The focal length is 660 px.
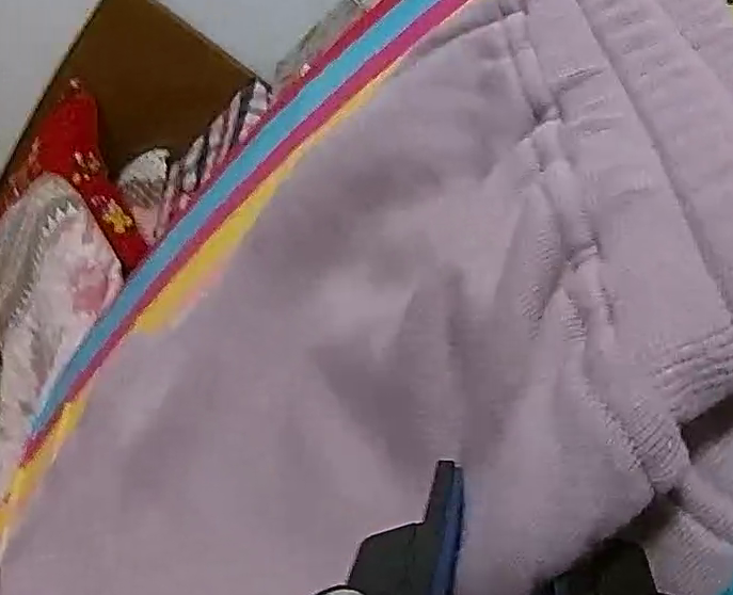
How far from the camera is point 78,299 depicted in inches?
51.31

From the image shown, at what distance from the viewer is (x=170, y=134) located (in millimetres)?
1703

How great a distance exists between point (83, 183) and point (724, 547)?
1603 mm

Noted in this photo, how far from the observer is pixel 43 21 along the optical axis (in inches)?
58.93

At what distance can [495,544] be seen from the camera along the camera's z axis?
89 millimetres

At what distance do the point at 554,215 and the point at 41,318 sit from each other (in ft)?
5.113

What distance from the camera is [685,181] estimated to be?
3.85 inches

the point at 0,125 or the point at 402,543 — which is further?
the point at 0,125

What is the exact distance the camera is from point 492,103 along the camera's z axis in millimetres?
160

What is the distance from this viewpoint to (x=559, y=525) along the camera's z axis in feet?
0.273

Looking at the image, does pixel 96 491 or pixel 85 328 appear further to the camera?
pixel 85 328

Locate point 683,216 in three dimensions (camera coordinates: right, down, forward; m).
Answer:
(0.050, -0.013, 0.095)

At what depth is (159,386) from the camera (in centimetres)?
29.4

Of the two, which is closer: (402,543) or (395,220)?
(402,543)

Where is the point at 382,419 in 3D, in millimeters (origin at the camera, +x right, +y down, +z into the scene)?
(3, 28, 149)

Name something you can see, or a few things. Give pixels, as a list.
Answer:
- pants [353,310]

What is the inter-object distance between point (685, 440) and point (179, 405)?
0.216 meters

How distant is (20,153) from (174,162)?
493 mm
